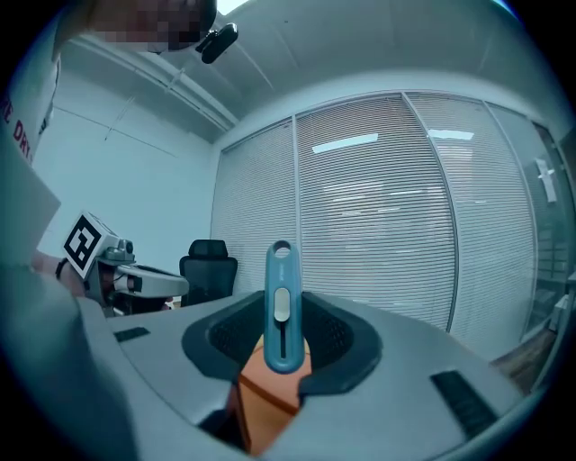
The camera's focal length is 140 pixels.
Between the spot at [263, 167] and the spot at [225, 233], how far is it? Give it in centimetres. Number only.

81.3

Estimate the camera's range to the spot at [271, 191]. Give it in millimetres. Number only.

1202

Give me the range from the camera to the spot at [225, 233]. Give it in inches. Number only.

55.7

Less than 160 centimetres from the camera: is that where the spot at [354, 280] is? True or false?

true

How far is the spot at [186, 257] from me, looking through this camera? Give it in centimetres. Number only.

106.5

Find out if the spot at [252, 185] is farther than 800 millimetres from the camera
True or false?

true

